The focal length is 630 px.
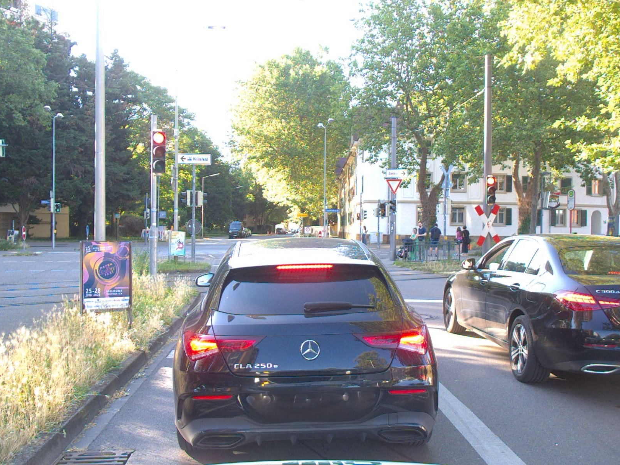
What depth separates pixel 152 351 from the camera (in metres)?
7.43

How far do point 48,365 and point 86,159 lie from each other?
53.9 meters

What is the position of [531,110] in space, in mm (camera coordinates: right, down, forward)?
(11891, -6260, 33877)

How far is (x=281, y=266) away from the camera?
13.2 ft

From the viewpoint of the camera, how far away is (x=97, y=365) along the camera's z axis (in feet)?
19.6

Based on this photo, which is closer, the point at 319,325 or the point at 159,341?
the point at 319,325

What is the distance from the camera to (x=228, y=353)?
11.9ft

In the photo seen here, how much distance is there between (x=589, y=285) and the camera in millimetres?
5549

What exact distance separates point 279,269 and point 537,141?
36.1 meters

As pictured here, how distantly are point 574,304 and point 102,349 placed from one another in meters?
4.52

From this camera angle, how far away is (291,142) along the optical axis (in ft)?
201

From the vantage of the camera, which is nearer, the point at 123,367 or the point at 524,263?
the point at 123,367

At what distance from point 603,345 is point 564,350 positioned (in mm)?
343

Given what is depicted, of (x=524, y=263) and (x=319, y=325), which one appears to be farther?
(x=524, y=263)

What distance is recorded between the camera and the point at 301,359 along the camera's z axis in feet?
11.9

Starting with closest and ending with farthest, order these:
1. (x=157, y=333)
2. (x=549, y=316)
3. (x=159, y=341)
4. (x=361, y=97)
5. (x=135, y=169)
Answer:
(x=549, y=316), (x=159, y=341), (x=157, y=333), (x=361, y=97), (x=135, y=169)

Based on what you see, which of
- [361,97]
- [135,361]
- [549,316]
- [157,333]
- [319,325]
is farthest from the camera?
[361,97]

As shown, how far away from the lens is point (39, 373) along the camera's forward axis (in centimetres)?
544

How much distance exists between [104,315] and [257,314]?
13.6 feet

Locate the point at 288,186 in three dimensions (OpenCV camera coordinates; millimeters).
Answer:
(-2261, -4631, 65453)

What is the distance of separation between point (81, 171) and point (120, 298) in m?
50.2

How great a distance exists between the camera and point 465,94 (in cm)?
3536

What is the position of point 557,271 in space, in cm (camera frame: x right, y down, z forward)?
(235, 35, 597)
